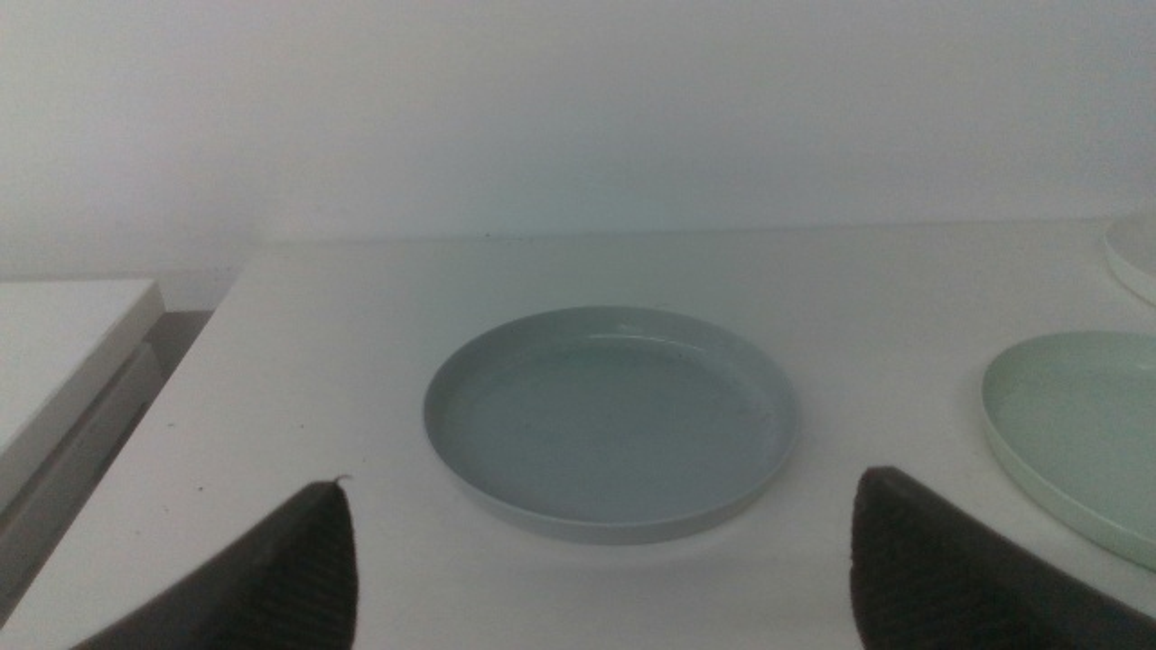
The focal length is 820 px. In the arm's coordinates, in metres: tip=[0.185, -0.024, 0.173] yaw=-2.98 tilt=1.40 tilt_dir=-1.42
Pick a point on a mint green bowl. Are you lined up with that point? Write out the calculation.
Mint green bowl: at (1084, 430)
Where the gripper would land, going straight down: below the image
Gap right in the image ≈ 0.253 m
Gap up in the image ≈ 0.235 m
Image right, in the arm's axes = (cos(yaw), sin(yaw)) = (cos(-2.98), sin(-2.98)) = (-0.987, -0.161)
Image up, in the arm's axes = (-sin(yaw), cos(yaw)) = (0.161, -0.987)
Move = gap right * image right + gap up * image up = 0.253 * (-0.987, -0.161) + 0.235 * (0.161, -0.987) = (-0.212, -0.273) m
Goal = tip + move = (0.185, -0.024) + (-0.212, -0.273) = (-0.027, -0.297) m
Length of the move = sqrt((-0.212)^2 + (-0.273)^2) = 0.346 m
Lined up (within 0.02 m)? 0.346 >= 0.02, so no
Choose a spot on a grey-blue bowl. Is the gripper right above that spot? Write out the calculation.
Grey-blue bowl: at (615, 419)
Where the gripper would land, going straight down: below the image
Gap right in the image ≈ 0.022 m
Gap up in the image ≈ 0.248 m
Image right, in the arm's axes = (cos(yaw), sin(yaw)) = (cos(-2.98), sin(-2.98)) = (-0.987, -0.161)
Image up, in the arm's axes = (-sin(yaw), cos(yaw)) = (0.161, -0.987)
Move = gap right * image right + gap up * image up = 0.022 * (-0.987, -0.161) + 0.248 * (0.161, -0.987) = (0.018, -0.248) m
Goal = tip + move = (0.185, -0.024) + (0.018, -0.248) = (0.203, -0.272) m
Length of the move = sqrt(0.018^2 + (-0.248)^2) = 0.249 m
Lined up (within 0.02 m)? 0.249 >= 0.02, so no
